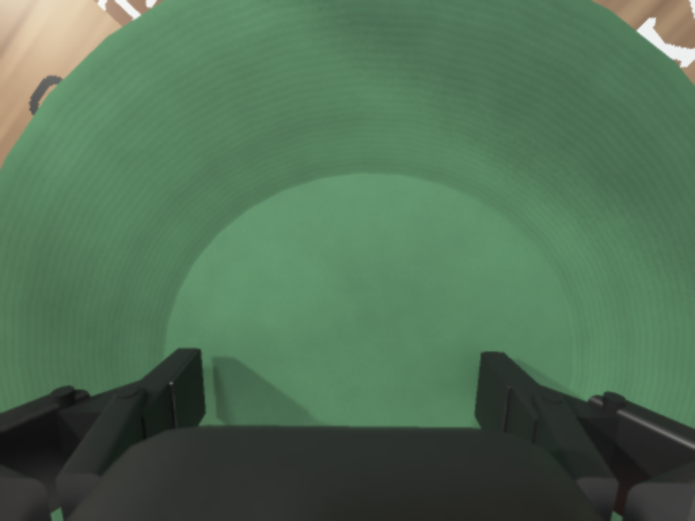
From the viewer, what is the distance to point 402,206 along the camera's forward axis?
0.371 feet

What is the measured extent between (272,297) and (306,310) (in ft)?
0.038

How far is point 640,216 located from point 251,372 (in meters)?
0.128

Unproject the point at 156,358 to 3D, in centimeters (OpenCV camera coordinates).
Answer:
(-6.4, 3.3, 12.4)

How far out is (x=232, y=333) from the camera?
123mm

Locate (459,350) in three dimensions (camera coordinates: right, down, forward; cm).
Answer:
(3.7, 3.0, 12.4)

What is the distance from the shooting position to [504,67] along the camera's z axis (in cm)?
9.5

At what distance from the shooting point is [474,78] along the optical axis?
0.097 m

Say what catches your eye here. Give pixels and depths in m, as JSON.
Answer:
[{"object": "plate", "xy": [357, 210], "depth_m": 0.113}]

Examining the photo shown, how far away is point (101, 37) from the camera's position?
4.18 inches

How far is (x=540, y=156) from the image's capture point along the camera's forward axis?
104 mm

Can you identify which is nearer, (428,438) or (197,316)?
(428,438)

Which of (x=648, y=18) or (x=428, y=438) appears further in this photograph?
(x=648, y=18)

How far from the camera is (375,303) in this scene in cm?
12.0

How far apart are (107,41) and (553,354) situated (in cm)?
15.6

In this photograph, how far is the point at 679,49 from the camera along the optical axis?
10.6 cm

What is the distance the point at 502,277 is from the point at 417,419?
0.058m
